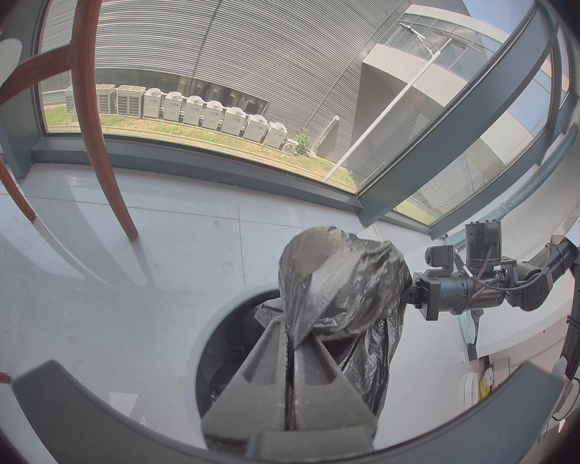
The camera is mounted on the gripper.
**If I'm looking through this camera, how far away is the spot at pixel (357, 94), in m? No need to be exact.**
0.44 m

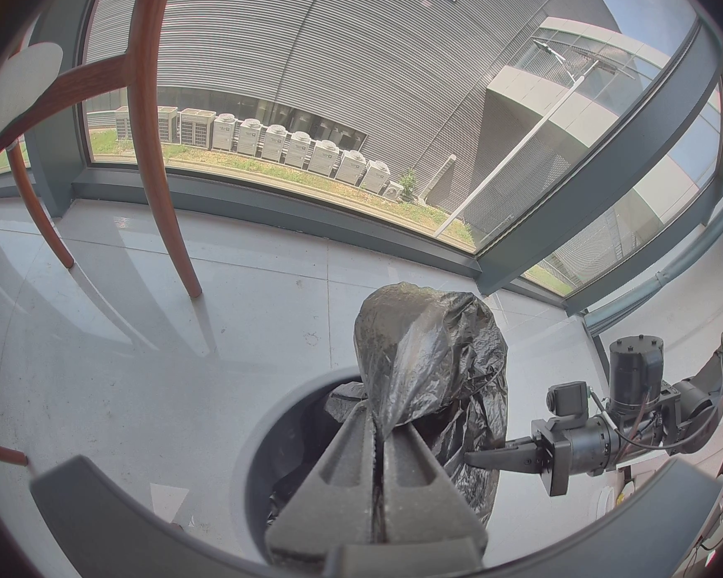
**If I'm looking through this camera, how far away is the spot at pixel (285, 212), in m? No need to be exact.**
0.50 m

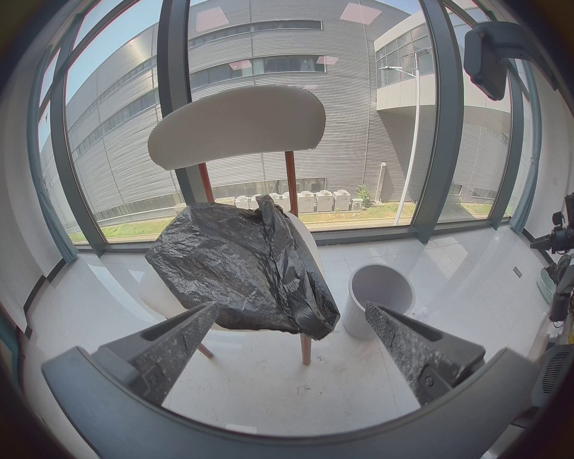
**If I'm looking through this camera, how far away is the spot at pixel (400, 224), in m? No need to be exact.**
1.02 m

